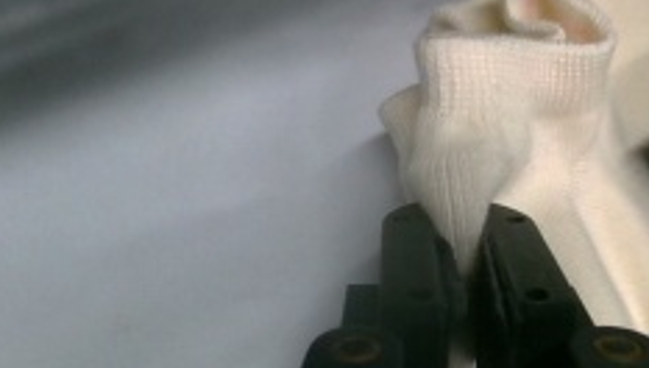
(1) Which one's nearer, the ribbed cuff seen at (502, 90) or pixel (115, 15)?
Solution: ribbed cuff seen at (502, 90)
(2) how far away is pixel (218, 347) from the camera in this shot
In millimetres, please. Digits only.
Solution: 105
(3) Depth to pixel (625, 165), please. In millimetres, please. Digits only.
Solution: 115
(4) What's the camera depth reading for pixel (146, 40)? In millimetres, please. Digits only.
Solution: 116
(5) If I'm looking through this camera, how far away is pixel (366, 6)? In millimetres, please. Digits only.
Solution: 128
(6) quick check: pixel (355, 76) or pixel (544, 177) closer to cam?
Solution: pixel (544, 177)
